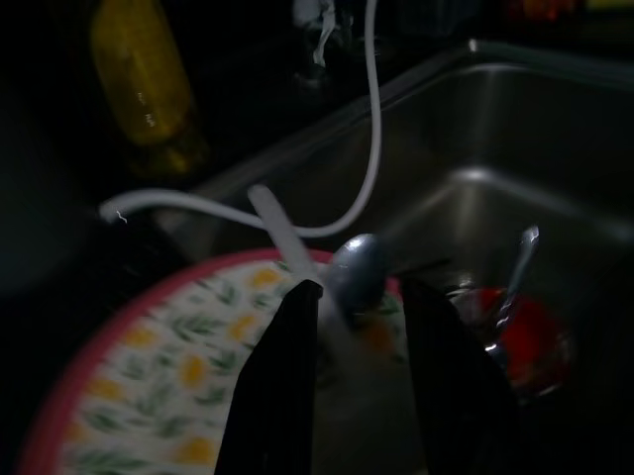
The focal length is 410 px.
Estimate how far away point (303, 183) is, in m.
0.46
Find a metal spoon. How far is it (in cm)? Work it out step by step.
Pixel: (354, 269)
Opposite edges: (344, 244), (376, 306)
Span in the image = sqrt((376 - 344)**2 + (306 - 244)**2) = 70 px
Real span ~ 4.2 cm
Distance from the camera = focal length * real span / span in the image = 410 * 4.2 / 70 = 24.6 cm
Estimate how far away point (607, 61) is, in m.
0.50
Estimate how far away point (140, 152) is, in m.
0.38
